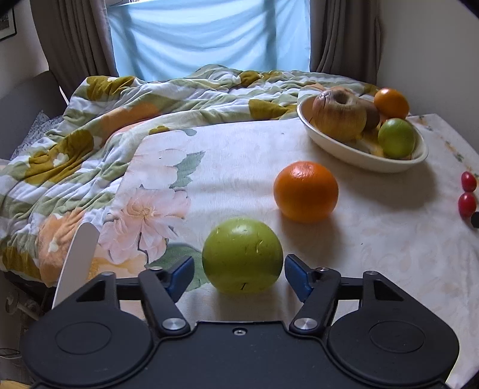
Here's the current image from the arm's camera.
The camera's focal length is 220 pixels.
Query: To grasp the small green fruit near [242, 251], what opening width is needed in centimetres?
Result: Width-wise, the small green fruit near [242, 251] comes in at 4.9 centimeters.
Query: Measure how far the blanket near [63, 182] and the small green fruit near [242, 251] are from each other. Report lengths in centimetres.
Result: Measured in 3D, the distance from the blanket near [63, 182] to the small green fruit near [242, 251] is 73.7 centimeters.
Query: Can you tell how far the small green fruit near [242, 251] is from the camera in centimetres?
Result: The z-distance from the camera to the small green fruit near [242, 251] is 12.5 centimeters.
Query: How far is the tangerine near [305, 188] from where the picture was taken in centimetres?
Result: The camera sees the tangerine near [305, 188] at a depth of 16.6 centimeters.
